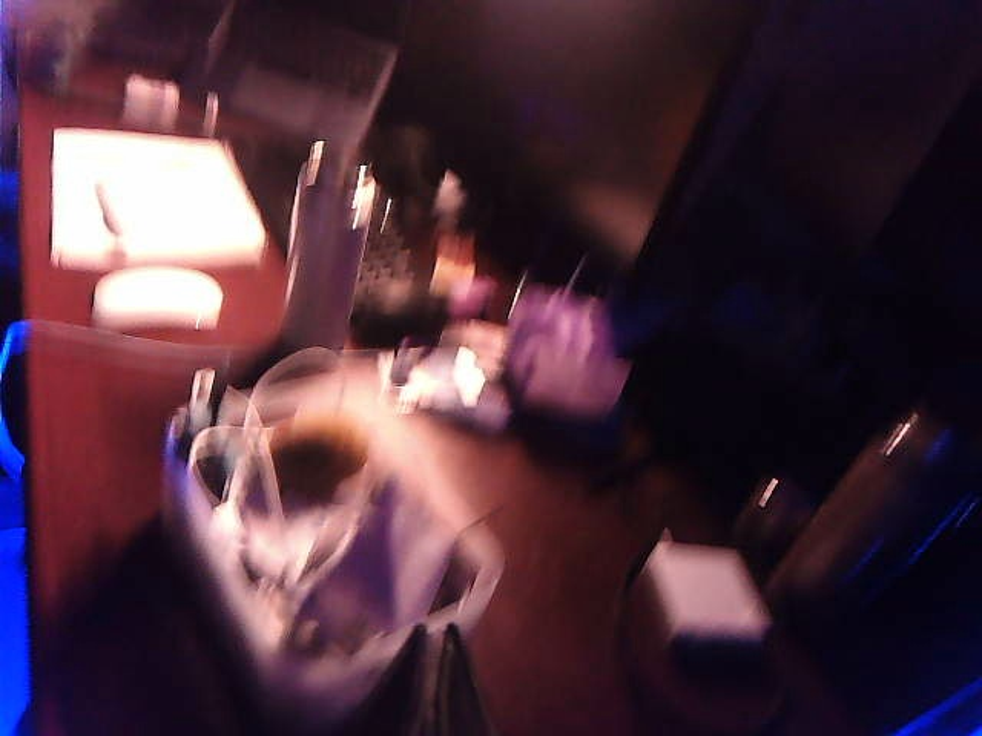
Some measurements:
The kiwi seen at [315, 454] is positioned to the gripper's left.
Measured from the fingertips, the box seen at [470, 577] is 14.0 in away.
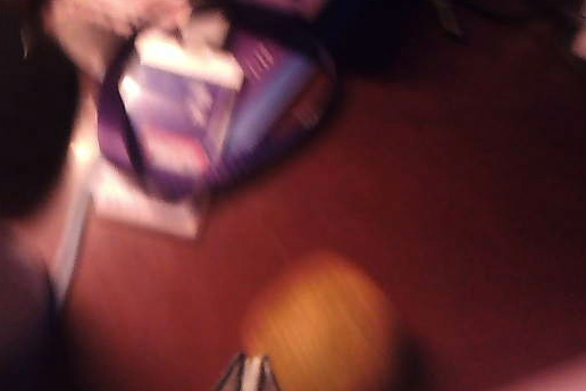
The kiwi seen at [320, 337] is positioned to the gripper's right.
